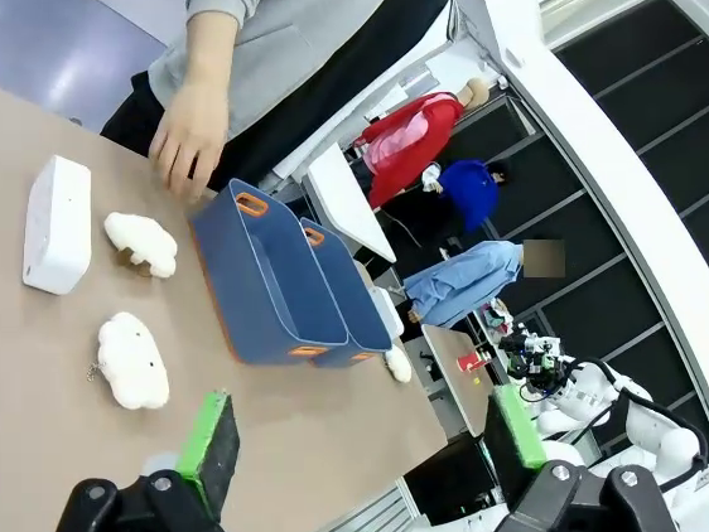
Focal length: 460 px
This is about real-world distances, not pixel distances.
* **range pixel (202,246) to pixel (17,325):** 34.6 centimetres.
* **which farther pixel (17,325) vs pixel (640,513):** Pixel (17,325).
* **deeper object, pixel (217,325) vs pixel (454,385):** Pixel (454,385).
